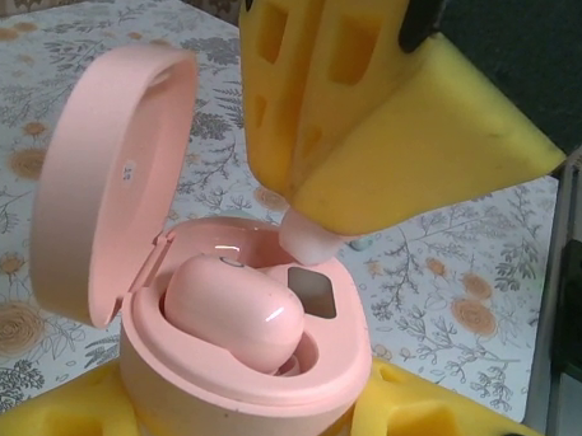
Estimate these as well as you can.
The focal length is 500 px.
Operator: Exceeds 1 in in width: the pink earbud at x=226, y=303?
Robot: Nope.
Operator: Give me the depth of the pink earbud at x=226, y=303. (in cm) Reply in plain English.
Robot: The pink earbud at x=226, y=303 has a depth from the camera of 6.8 cm.
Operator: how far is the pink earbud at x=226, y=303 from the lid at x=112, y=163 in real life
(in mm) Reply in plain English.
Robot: Straight-line distance, the lid at x=112, y=163 to the pink earbud at x=226, y=303: 26 mm.
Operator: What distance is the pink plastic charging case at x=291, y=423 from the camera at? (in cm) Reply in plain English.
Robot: From where the picture was taken, the pink plastic charging case at x=291, y=423 is about 6.2 cm away.
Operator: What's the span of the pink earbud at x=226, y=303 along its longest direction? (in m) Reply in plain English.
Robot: Measured along its longest side, the pink earbud at x=226, y=303 is about 0.020 m.
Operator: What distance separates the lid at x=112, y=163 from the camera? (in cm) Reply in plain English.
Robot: The lid at x=112, y=163 is at a depth of 5.4 cm.
